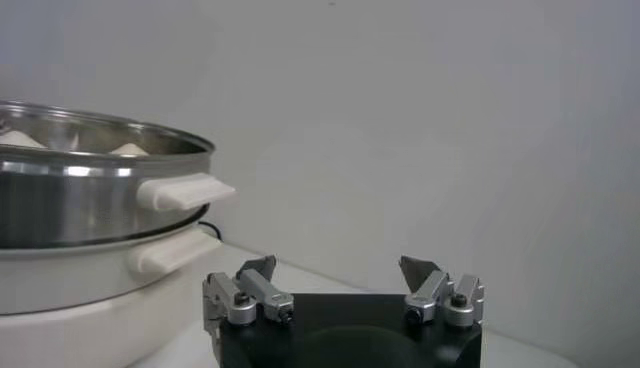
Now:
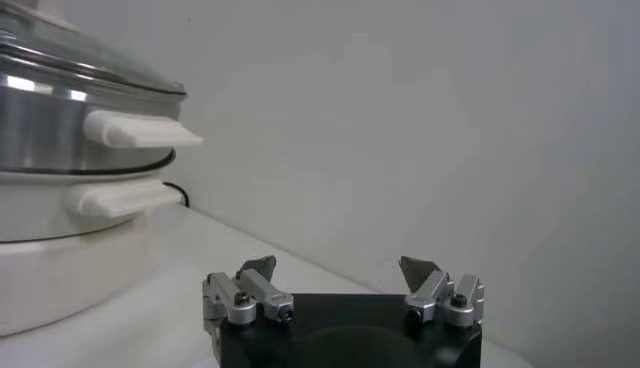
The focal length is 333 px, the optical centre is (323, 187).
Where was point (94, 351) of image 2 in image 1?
out of view
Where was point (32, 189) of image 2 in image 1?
[100, 256]
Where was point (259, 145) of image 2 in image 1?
[280, 175]
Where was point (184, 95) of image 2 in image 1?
[213, 149]
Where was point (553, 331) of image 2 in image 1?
[592, 327]
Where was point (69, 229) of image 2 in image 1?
[131, 285]
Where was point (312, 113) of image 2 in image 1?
[327, 140]
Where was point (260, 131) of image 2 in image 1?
[280, 162]
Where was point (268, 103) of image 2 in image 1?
[284, 135]
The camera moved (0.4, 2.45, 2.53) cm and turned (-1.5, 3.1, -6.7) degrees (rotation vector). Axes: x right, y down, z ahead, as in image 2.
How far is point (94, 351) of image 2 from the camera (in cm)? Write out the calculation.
In image 1: out of view, so can't triangulate
Estimated depth ≈ 27.4 cm
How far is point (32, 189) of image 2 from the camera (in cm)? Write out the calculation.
In image 1: (100, 256)
Lens distortion: small
Corrected for the turn = (100, 256) rotated by (1.5, -3.1, 6.7) degrees = (68, 221)
Shift in x = 68 - 32 = 36 px
Pixels from centre = 68 - 323 = -255 px
Depth = (focal length × move right - pixels from centre × move ahead) / shift = (333 × 0.4 - (-255) × 2.53) / 36 = (133.2 - (-645.15)) / 36 = 778.35 / 36 = 21.6 cm
